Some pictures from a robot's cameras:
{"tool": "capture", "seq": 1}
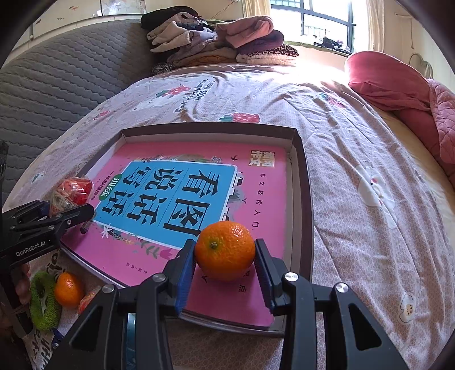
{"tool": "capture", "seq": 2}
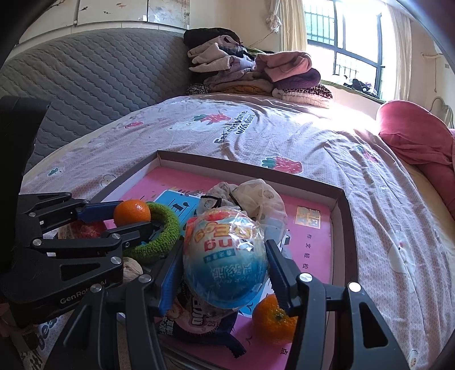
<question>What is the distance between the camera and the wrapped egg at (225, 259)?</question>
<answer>83 millimeters</answer>
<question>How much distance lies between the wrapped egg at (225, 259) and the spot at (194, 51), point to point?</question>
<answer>1413 millimeters</answer>
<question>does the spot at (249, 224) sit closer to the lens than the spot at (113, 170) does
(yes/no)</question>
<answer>yes</answer>
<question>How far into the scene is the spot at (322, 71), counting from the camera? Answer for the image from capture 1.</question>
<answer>614 millimeters</answer>
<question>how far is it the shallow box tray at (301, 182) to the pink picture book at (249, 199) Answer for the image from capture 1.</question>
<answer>54 millimeters</answer>
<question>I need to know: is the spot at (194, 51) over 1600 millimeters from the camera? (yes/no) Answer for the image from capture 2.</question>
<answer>no</answer>
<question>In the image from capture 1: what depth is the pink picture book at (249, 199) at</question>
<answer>170 millimeters</answer>
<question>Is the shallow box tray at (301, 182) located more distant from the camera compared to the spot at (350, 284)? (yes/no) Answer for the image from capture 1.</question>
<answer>yes</answer>
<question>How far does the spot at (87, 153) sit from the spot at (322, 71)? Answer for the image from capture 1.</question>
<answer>1023 millimeters</answer>
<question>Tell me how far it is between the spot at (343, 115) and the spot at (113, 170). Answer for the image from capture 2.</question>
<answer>973 millimeters</answer>
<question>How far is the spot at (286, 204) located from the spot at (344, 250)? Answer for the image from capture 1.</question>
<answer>72 millimeters</answer>
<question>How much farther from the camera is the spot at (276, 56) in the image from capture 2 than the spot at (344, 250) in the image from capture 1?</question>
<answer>635 millimeters</answer>
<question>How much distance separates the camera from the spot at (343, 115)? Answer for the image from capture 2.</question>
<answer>665 millimeters</answer>
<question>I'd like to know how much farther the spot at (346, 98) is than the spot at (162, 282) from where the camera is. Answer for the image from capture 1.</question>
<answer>276 millimeters</answer>
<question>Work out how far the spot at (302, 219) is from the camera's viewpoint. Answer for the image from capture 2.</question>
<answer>191 millimeters</answer>
